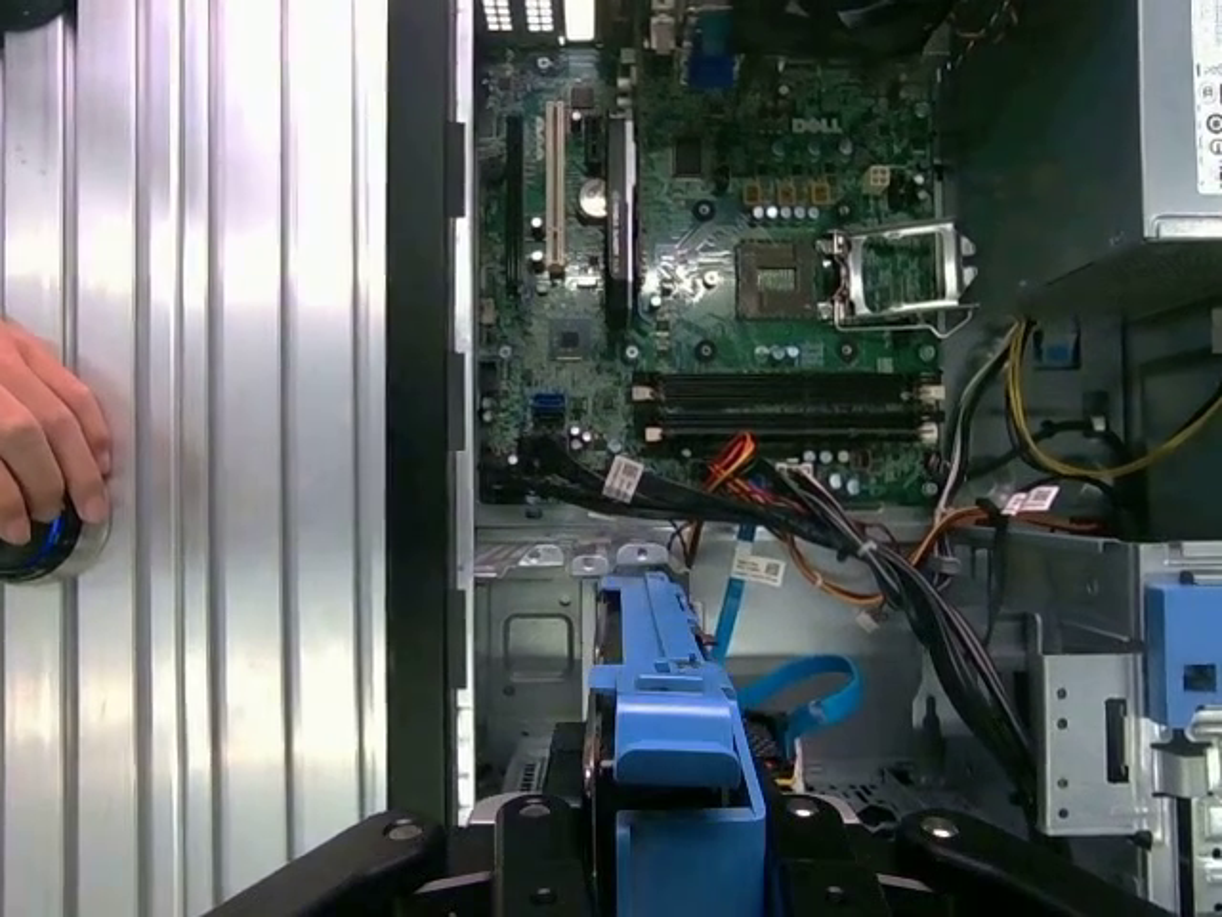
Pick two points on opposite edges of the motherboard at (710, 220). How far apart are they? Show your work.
True span: about 20.9 cm
Edge pixels: (710, 52), (710, 457)
Apparent span = 457 - 52 = 405 px
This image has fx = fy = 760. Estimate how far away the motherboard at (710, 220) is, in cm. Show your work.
Depth = focal length * true span / apparent span = 760 * 20.9 / 405 = 39.2 cm
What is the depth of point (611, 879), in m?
0.11
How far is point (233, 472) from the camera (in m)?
0.41
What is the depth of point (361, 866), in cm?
9.7
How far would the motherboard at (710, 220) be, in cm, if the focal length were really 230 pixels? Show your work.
Depth = focal length * true span / apparent span = 230 * 20.9 / 405 = 11.9 cm
